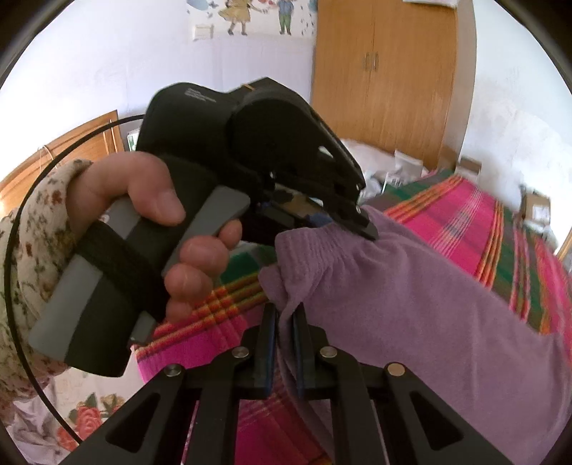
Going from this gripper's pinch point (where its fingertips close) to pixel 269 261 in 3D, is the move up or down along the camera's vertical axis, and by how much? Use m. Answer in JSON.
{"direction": "up", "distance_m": 0.027}

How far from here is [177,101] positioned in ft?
0.229

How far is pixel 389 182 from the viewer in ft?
1.698

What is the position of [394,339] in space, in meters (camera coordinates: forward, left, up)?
(0.112, -0.067, -0.053)

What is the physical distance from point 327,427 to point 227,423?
7.8 cm

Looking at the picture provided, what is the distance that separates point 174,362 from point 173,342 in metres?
0.016

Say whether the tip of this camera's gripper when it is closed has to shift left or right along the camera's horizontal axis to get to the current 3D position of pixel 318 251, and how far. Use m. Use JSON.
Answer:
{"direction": "right", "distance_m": 0.022}

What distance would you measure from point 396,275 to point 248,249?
5.02 inches

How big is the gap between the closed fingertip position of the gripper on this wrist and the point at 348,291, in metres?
0.042

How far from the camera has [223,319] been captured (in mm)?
146

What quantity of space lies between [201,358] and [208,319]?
1.20 inches

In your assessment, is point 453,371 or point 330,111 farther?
point 330,111

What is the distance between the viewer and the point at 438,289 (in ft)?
0.430

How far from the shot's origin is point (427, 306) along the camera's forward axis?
0.406ft

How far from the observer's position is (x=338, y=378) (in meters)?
0.060

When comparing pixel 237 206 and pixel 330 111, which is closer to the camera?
pixel 237 206

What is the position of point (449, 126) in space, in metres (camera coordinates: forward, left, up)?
(0.616, -0.704, 0.528)

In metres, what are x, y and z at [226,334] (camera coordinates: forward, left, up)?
(0.137, 0.038, -0.057)

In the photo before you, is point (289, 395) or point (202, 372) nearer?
point (202, 372)

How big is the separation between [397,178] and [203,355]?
1.880 ft

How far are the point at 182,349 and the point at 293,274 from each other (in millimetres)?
90

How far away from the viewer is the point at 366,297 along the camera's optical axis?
0.132 m

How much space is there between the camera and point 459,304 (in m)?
0.122

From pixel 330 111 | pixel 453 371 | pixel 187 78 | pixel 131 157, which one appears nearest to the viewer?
pixel 131 157

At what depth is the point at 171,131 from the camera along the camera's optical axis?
79 millimetres

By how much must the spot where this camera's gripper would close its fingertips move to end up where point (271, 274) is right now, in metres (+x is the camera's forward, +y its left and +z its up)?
(0.009, 0.008, 0.021)

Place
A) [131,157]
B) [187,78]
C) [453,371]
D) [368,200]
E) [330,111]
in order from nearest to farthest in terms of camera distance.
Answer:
[131,157] < [453,371] < [368,200] < [187,78] < [330,111]
